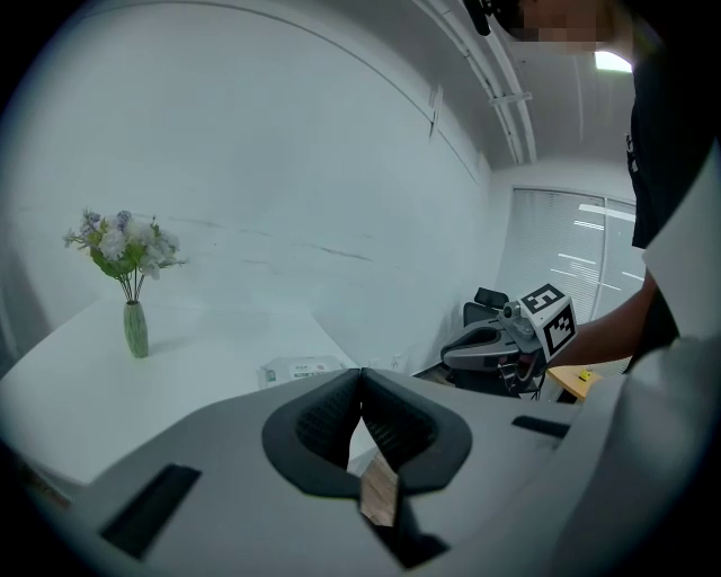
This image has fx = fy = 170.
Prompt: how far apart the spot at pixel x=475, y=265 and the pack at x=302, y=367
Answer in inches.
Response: I get 94.5 in.

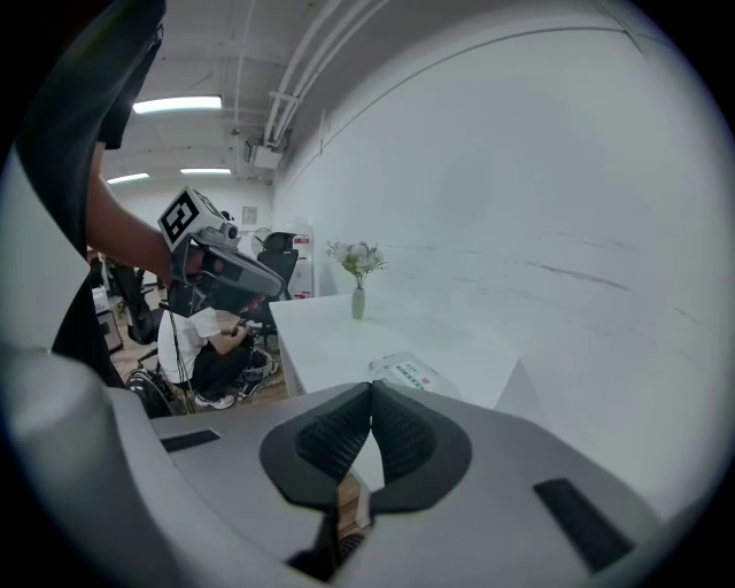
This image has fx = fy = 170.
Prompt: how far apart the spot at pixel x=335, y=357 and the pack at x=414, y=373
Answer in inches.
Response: I get 9.1 in.

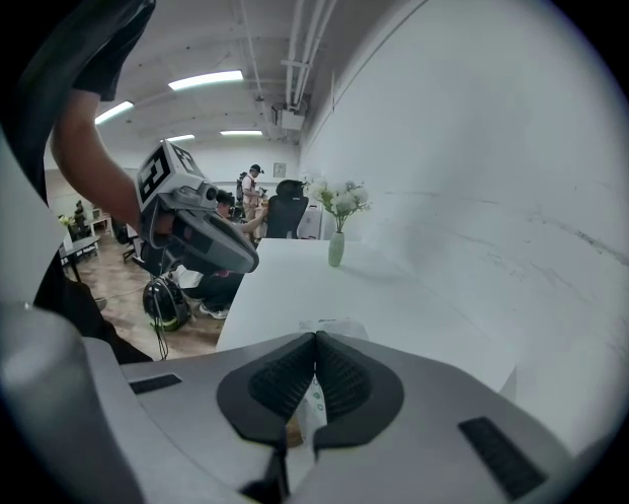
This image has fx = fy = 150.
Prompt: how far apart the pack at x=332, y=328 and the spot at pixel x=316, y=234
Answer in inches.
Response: I get 77.4 in.

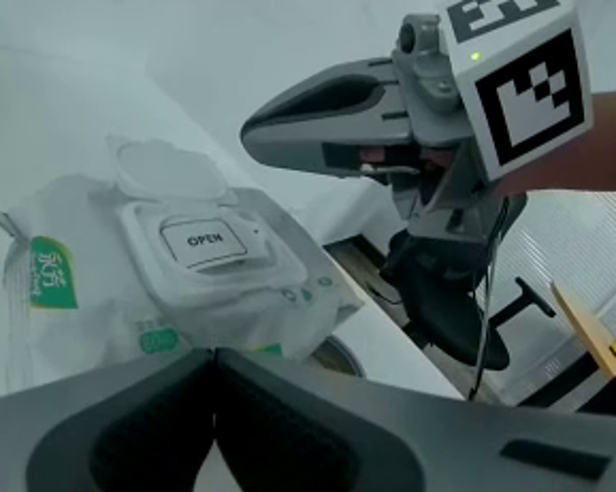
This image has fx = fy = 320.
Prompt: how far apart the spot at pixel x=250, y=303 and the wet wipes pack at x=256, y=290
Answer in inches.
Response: I get 0.3 in.

